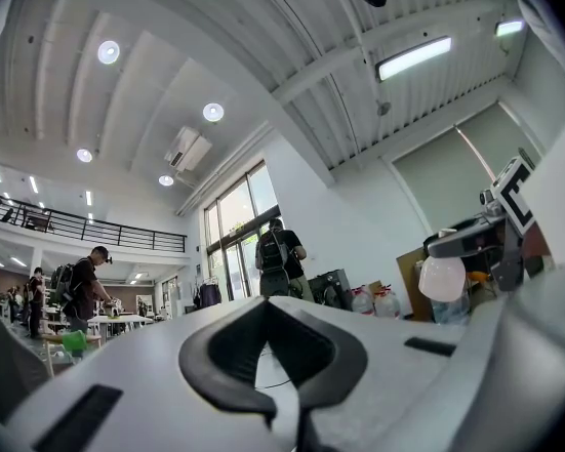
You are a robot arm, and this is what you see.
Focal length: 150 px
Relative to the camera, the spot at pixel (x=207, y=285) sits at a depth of 4.50 m.
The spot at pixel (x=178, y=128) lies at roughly 3.90 m from the camera.
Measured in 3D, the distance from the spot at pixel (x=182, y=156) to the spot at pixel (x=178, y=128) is 1.12 m.
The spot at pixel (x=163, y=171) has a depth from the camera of 5.02 m.
